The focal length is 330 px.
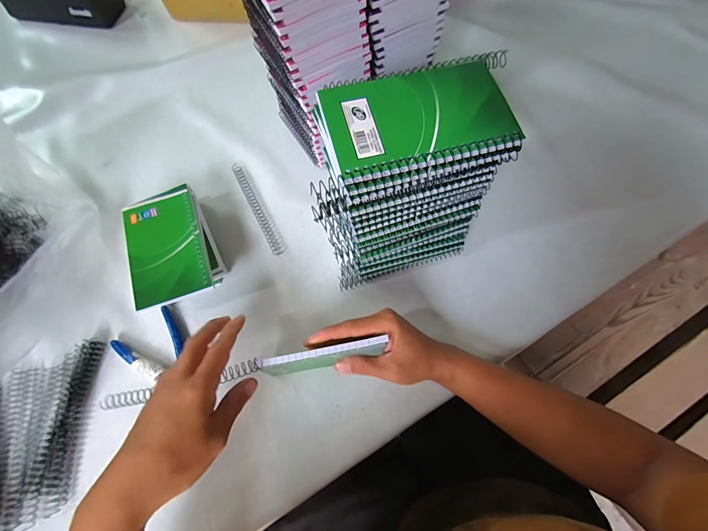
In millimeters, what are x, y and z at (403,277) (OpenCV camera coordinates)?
(60, 15, 411)

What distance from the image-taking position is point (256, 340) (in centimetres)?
39.6

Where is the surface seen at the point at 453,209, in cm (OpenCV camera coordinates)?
(9.6, -5.4, 32.4)

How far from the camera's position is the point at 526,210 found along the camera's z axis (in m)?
0.465

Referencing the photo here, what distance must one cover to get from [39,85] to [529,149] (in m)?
0.816

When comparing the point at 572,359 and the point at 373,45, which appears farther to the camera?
the point at 572,359

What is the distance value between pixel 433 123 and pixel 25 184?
51.0cm

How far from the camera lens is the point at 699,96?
54.6 cm

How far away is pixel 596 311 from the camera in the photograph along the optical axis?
1.007 meters

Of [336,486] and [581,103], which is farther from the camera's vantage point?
[581,103]

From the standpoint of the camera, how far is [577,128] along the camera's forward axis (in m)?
0.500

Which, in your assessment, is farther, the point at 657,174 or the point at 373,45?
the point at 657,174

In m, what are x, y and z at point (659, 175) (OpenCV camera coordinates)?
(0.419, -0.124, 0.459)

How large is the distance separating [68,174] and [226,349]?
41.4 centimetres

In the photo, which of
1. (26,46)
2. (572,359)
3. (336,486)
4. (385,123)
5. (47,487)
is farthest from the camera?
(572,359)

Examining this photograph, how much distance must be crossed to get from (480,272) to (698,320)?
105.4 cm

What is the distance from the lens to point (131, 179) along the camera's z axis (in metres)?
0.486

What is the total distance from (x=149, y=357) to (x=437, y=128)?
1.262 feet

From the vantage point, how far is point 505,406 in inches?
12.59

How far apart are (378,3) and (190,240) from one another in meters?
0.317

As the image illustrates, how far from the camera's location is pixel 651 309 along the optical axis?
1001mm

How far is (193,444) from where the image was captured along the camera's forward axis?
0.239 m

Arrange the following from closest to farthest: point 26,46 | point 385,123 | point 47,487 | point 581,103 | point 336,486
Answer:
point 385,123 → point 47,487 → point 336,486 → point 581,103 → point 26,46
